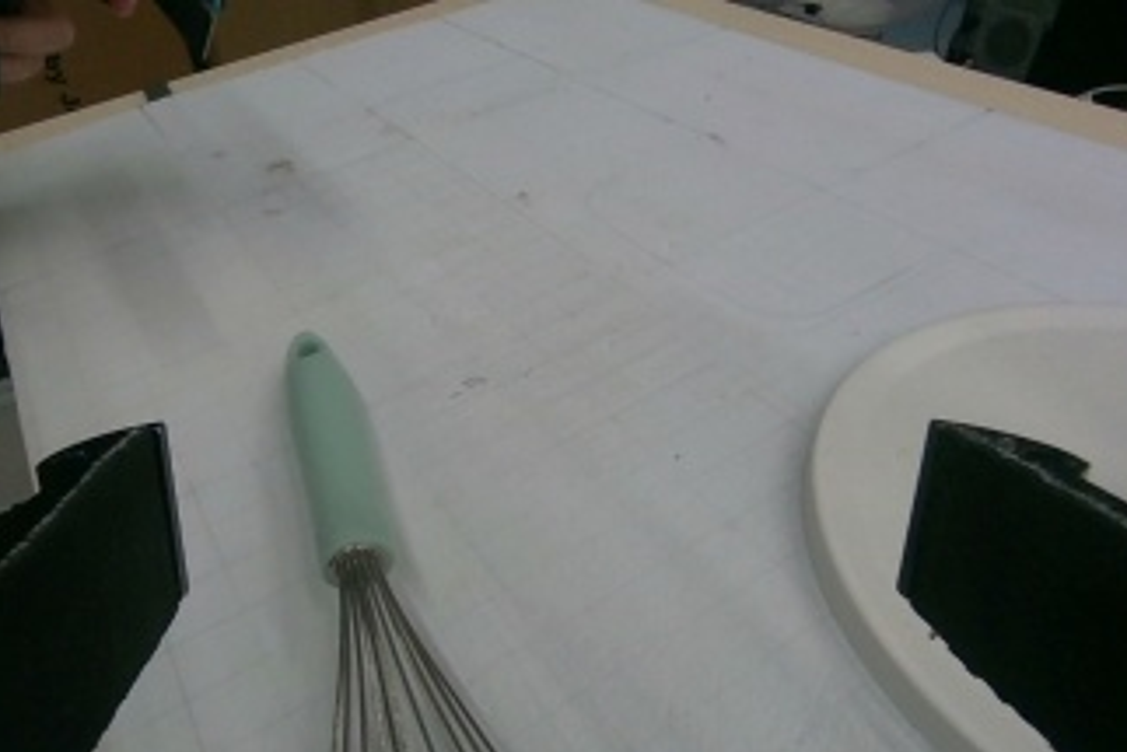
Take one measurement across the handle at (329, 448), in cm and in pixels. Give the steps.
True size: about 2.7 cm
Edge pixels: (294, 456), (373, 438)
Apparent size = sqrt((373 - 294)^2 + (456 - 438)^2) = 81 px
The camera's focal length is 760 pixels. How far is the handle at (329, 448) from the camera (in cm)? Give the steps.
Distance = focal length * true size / apparent size = 760 * 2.7 / 81 = 25.3 cm
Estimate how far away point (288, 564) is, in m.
0.242
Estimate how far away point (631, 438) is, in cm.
26.5
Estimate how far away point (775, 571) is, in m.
0.221
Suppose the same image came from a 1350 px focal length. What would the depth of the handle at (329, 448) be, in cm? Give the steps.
Distance = focal length * true size / apparent size = 1350 * 2.7 / 81 = 45.0 cm
